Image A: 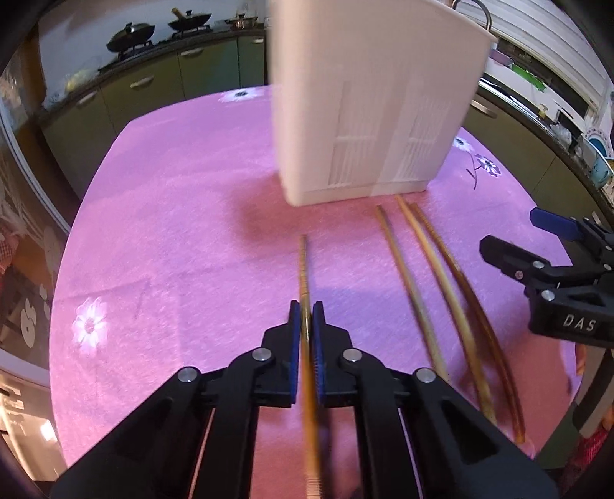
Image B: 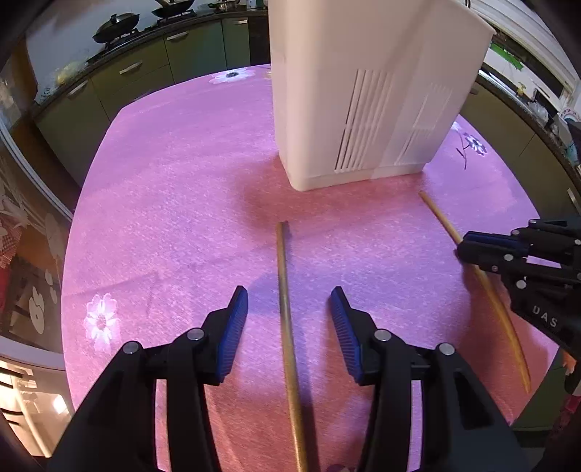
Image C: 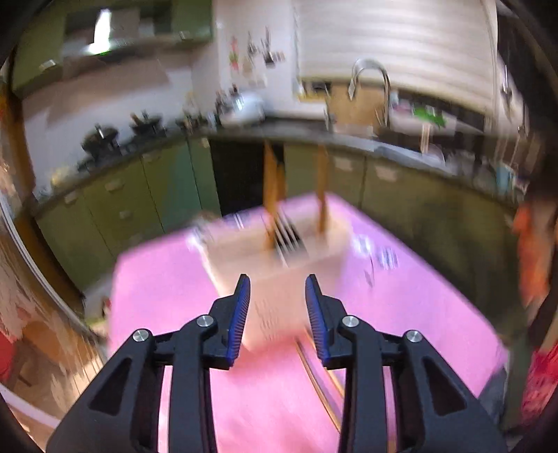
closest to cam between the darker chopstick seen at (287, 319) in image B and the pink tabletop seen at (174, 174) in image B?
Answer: The darker chopstick
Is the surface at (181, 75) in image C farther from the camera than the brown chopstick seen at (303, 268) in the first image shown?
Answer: Yes
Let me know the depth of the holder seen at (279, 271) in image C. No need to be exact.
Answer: 18 cm
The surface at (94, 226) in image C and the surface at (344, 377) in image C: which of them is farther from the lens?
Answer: The surface at (94, 226) in image C
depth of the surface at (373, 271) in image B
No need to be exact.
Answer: 14 cm
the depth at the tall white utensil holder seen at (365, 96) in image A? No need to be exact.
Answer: 10 cm
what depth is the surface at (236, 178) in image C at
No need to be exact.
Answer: 132 cm
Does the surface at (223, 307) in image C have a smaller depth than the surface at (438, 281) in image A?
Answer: Yes
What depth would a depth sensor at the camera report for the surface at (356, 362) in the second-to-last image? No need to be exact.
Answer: 7 cm
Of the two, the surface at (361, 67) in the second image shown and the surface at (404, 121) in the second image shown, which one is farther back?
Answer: The surface at (404, 121) in the second image shown
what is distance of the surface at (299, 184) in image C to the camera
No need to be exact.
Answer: 104 cm
